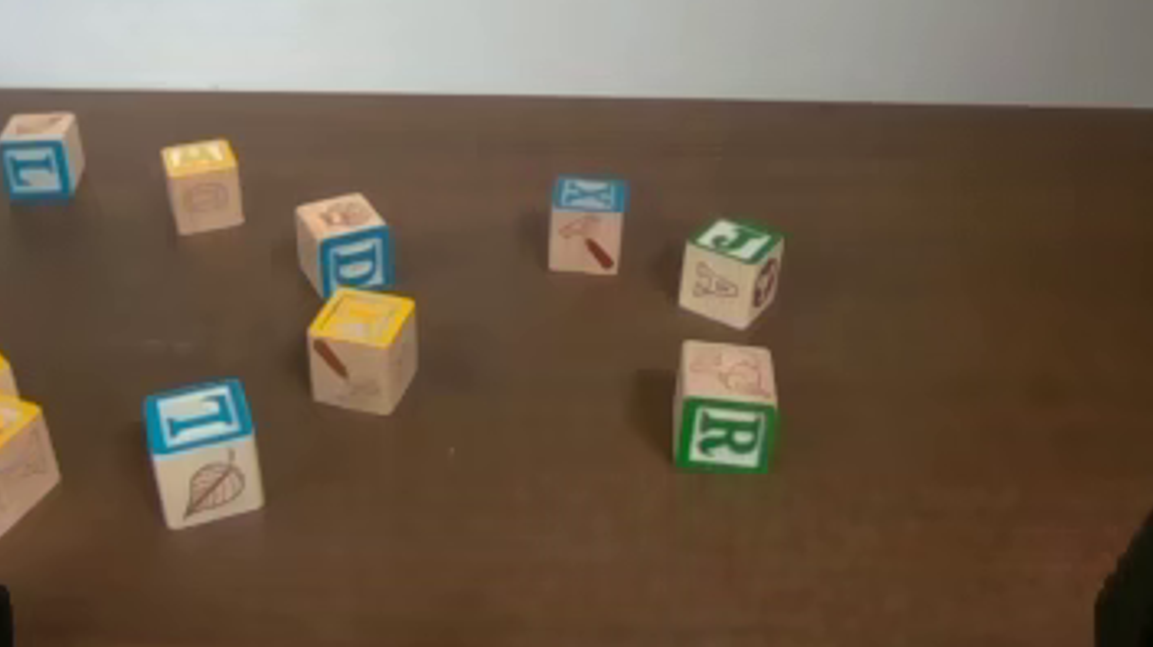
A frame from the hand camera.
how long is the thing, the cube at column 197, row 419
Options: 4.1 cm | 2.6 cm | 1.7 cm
4.1 cm
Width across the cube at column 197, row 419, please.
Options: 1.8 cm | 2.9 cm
2.9 cm
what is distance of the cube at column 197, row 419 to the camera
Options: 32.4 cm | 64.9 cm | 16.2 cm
32.4 cm
